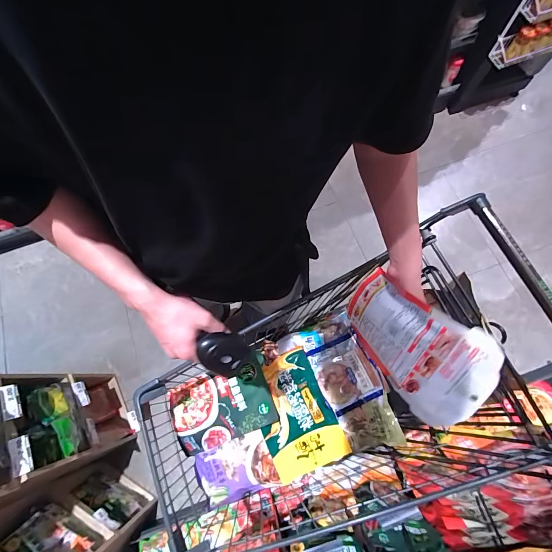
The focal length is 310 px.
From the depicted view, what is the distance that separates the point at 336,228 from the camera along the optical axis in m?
1.620

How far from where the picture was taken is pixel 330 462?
77.7cm

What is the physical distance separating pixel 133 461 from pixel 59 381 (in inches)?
18.78

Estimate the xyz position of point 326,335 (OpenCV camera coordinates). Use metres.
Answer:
(0.143, 0.166, 0.860)

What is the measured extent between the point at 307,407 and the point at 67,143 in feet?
2.501

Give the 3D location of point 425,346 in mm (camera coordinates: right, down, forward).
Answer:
(235, 110, 481)

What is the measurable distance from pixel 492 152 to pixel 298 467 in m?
1.862

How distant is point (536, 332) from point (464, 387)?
3.943ft

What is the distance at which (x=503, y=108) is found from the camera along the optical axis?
180.7cm

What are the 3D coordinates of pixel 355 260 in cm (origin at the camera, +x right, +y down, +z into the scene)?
(39.9, -7.9, 153.6)

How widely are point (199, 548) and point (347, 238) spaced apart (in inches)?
52.40

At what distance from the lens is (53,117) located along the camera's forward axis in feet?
0.689

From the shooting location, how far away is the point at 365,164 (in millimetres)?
490

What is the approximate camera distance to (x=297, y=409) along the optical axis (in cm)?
80.1

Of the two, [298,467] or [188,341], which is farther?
[298,467]

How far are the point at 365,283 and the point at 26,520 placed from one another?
3.909ft

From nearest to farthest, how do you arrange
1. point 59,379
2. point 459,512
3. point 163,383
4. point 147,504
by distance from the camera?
point 163,383, point 459,512, point 59,379, point 147,504

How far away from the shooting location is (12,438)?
2.582 feet

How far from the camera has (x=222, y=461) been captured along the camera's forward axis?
76.9cm

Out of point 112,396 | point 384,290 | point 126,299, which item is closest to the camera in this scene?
point 126,299

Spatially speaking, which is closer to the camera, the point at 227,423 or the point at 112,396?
the point at 227,423

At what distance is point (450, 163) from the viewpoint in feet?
5.497
